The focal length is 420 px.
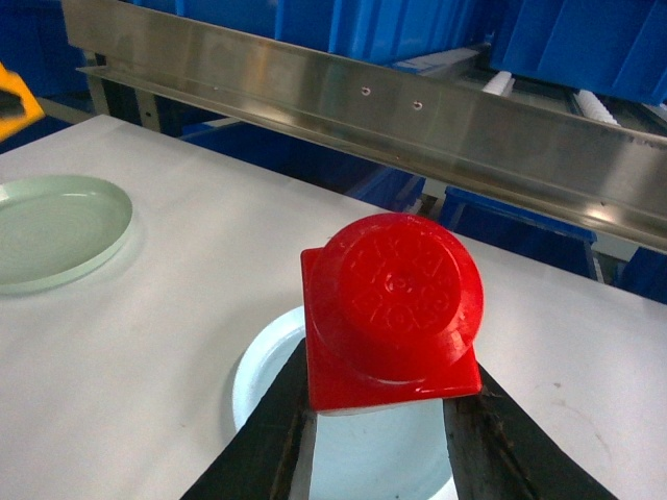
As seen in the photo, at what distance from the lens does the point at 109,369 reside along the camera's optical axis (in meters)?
0.34

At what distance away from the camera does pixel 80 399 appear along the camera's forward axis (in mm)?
315

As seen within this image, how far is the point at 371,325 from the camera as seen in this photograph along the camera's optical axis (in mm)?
65

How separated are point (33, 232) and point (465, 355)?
49.7 cm

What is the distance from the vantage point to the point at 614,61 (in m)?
0.74

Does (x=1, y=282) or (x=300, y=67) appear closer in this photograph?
(x=1, y=282)

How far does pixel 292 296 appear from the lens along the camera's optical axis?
412 millimetres

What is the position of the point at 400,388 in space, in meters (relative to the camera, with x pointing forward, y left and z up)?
(0.075, -0.011, -0.024)

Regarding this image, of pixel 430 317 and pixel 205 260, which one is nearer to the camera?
pixel 430 317

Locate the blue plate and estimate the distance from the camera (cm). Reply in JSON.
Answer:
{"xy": [260, 375], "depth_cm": 33.6}

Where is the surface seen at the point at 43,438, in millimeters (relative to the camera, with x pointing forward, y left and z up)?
(292, 210, -129)

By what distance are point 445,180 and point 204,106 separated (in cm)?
32.0

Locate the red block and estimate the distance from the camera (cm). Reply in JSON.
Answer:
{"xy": [392, 314], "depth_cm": 6.6}

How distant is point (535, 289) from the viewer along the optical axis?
1.522ft

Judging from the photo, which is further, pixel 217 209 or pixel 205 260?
pixel 217 209

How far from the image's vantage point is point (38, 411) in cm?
30.5

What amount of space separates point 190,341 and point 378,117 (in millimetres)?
294

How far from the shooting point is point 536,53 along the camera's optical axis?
2.545 ft

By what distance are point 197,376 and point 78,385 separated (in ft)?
0.29
